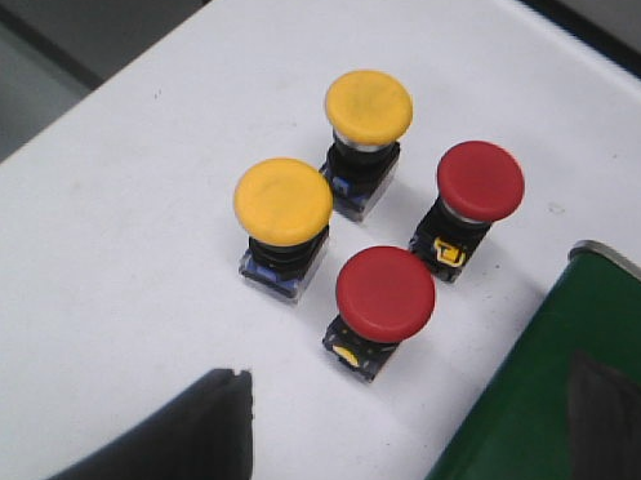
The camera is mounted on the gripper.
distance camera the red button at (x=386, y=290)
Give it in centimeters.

24 centimeters

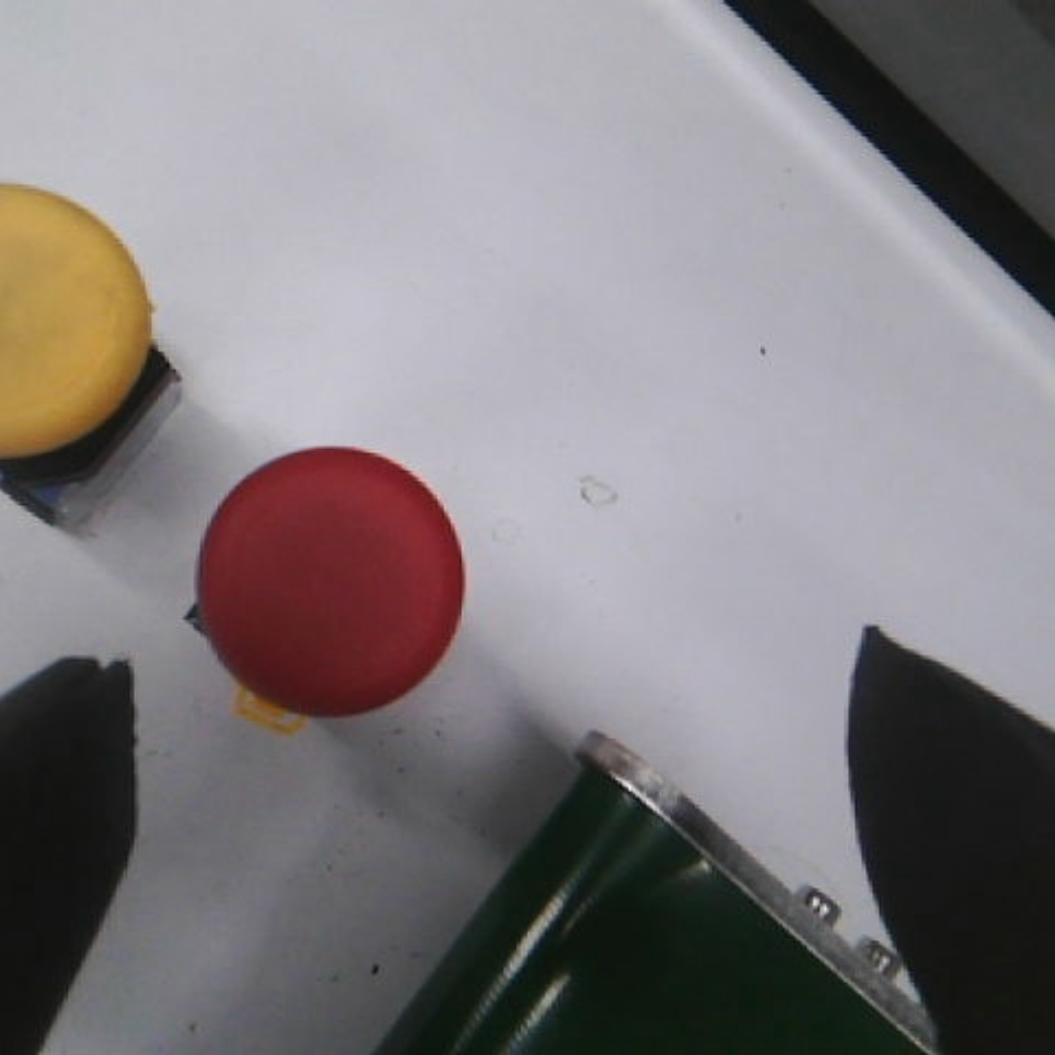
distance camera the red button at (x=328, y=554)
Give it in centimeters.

15 centimeters

